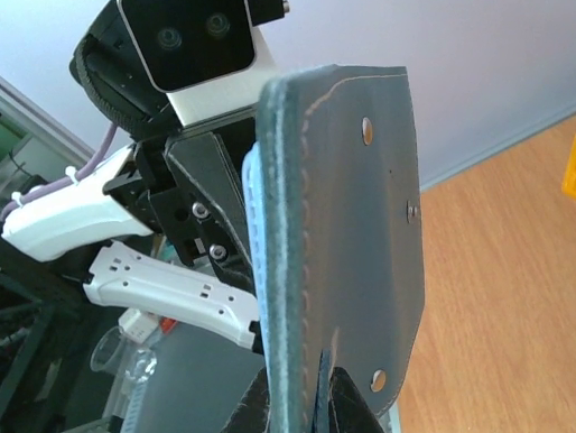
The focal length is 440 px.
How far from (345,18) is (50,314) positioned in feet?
11.250

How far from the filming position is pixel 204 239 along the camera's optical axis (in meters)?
0.189

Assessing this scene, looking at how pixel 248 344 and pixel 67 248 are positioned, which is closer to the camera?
pixel 67 248

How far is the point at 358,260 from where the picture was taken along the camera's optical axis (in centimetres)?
10.2

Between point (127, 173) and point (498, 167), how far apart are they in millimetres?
495

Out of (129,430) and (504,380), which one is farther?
(129,430)

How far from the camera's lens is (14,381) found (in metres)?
2.834

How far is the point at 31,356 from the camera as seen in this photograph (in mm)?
3017

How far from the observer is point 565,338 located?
41.4 cm

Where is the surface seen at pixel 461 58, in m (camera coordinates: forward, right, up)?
(0.602, 0.237, 0.215)

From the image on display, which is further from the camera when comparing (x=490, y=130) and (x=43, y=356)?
(x=43, y=356)

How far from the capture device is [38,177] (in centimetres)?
83.7

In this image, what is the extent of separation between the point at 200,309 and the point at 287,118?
43.7 cm

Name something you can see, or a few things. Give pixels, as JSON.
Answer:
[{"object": "dark outer cover", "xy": [342, 214]}]

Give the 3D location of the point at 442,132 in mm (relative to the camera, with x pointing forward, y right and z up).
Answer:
(680, 239, 129)

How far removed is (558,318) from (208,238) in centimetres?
40.1

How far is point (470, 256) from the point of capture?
1.786 feet

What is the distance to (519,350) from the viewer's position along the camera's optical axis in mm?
435
